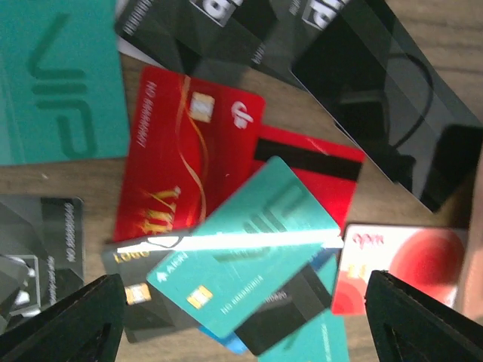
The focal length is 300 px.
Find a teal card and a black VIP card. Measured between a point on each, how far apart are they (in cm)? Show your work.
Teal card: at (220, 283), depth ≈ 14.7 cm
Black VIP card: at (364, 68), depth ≈ 14.1 cm
Gap across the image ≈ 12.6 cm
Depth gap = 14.7 − 14.1 = 0.6 cm
Distance = √(gap across the image² + depth gap²) = √(12.6² + 0.6²) = 12.6 cm
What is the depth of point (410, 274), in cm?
17.3
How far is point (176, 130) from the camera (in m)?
0.13
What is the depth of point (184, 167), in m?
0.13
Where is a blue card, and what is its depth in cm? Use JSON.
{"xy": [321, 341], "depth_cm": 17.2}
